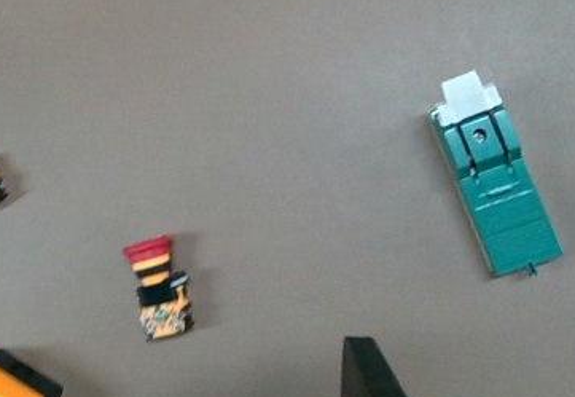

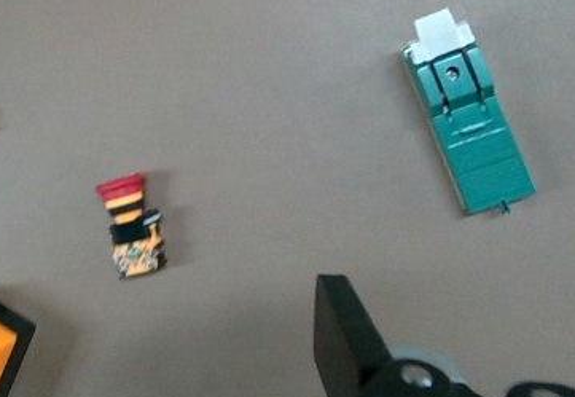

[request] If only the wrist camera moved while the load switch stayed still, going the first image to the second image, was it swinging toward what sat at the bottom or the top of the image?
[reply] the bottom
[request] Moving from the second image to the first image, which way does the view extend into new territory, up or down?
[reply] up
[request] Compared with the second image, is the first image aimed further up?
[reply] yes
